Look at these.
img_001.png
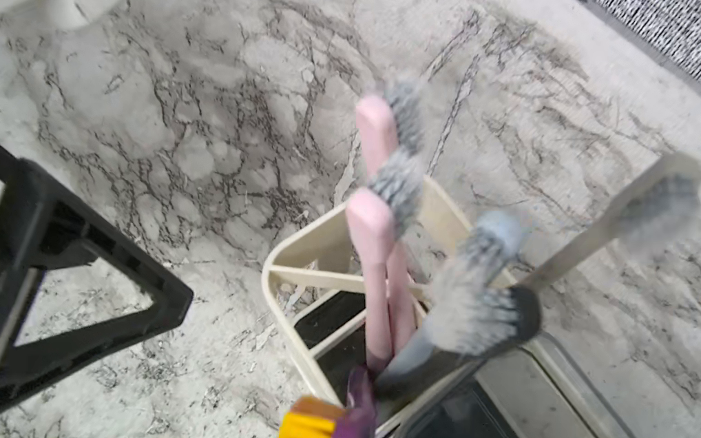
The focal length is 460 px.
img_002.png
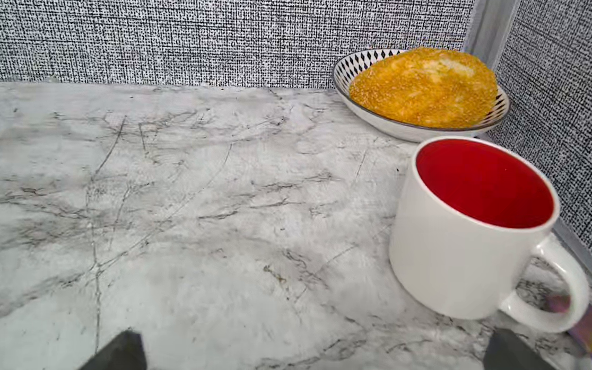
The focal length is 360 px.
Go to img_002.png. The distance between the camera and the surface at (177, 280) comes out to 24.8 cm.
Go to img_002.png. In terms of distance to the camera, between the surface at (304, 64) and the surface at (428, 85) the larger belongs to the surface at (304, 64).
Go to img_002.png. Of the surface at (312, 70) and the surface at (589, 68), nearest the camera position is the surface at (589, 68).
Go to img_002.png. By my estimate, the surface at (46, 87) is 45.7 cm from the camera.
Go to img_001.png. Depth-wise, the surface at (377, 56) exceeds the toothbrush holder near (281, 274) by 20.3 cm.
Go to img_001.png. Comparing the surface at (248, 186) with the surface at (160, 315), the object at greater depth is the surface at (248, 186).
